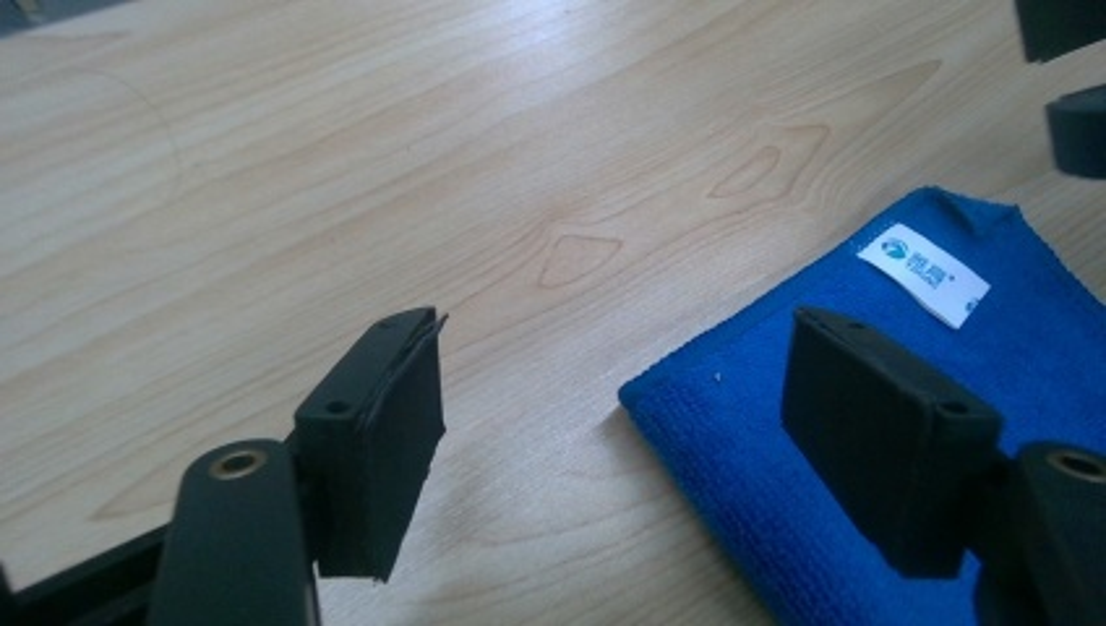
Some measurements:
What is the true length of the white label, not its size in pixels? Roughly is fine.
It's about 3 cm long.
What is the Euclidean distance between the white label located at (919,267) and the blue cloth located at (1023,356)? Roughly is fine.
approx 4 cm
Estimate how far from the lens the blue cloth is. Roughly is fine.
Estimated at 17 cm.
how far away is the white label from the camera in this shot
Roughly is fine.
About 17 cm.
